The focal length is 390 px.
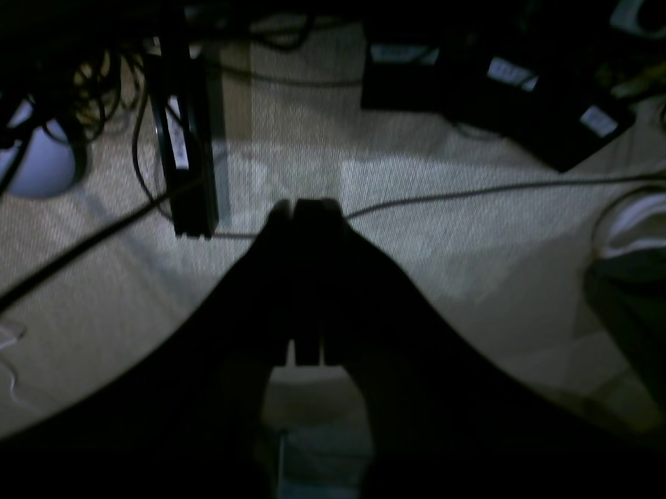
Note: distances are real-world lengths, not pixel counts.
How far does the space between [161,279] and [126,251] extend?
69 mm

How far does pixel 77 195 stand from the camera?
0.54 meters

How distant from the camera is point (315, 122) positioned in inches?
19.26

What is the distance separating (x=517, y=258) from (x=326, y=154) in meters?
0.34

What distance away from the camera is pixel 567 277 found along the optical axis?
62.9cm

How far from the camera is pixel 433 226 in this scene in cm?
57.2

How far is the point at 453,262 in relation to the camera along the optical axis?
612 mm

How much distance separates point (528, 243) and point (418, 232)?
17.1 centimetres

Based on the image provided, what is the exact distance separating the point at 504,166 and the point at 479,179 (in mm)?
36

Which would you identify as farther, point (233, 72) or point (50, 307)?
point (50, 307)

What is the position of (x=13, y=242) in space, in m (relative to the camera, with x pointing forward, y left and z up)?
(0.593, 0.482, 0.011)

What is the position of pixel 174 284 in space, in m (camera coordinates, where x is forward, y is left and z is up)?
(0.644, 0.258, -0.057)

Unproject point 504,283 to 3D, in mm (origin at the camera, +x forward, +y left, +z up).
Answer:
(639, -283, -56)

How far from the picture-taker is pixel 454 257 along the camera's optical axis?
0.61m

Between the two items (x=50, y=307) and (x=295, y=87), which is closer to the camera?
(x=295, y=87)

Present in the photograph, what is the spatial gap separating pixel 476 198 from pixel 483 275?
14.9 cm

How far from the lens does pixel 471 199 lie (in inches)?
21.46

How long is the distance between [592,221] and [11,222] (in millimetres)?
847

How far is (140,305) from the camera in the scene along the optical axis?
0.67m

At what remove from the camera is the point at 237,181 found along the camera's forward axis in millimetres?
541

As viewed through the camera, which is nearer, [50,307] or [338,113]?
[338,113]
